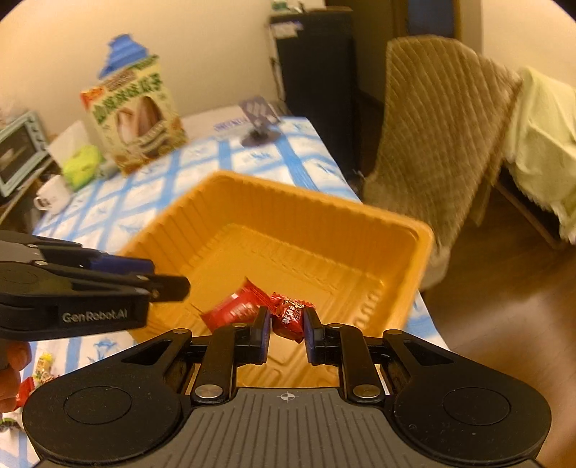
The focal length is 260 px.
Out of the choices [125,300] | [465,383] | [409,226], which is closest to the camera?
[465,383]

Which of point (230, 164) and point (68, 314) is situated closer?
point (68, 314)

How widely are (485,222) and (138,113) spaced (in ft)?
5.582

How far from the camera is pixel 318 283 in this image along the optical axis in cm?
27.1

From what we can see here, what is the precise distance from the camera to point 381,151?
0.840 m

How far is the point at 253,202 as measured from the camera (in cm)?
31.7

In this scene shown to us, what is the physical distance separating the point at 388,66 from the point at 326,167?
52.7cm

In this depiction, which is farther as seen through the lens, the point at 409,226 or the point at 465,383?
the point at 409,226

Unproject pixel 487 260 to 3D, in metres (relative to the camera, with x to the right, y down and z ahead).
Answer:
(1.024, 0.059, 1.098)

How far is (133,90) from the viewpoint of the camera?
0.444 metres

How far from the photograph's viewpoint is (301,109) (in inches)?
35.97

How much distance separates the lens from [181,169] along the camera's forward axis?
50.7 cm

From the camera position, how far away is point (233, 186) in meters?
0.323

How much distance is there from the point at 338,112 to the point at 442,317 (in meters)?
0.928

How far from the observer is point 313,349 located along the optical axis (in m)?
0.095

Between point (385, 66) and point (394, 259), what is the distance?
2.796 meters

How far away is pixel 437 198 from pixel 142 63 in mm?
814

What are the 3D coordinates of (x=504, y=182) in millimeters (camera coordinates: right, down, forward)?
(1516, -464, 1381)

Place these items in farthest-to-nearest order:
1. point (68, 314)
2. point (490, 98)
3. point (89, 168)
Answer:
point (89, 168) → point (490, 98) → point (68, 314)

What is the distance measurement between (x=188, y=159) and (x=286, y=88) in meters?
0.538

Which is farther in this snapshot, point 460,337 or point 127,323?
point 460,337

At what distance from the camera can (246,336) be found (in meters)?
0.094

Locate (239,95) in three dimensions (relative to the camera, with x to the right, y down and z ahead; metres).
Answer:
(-0.223, -0.721, 1.105)
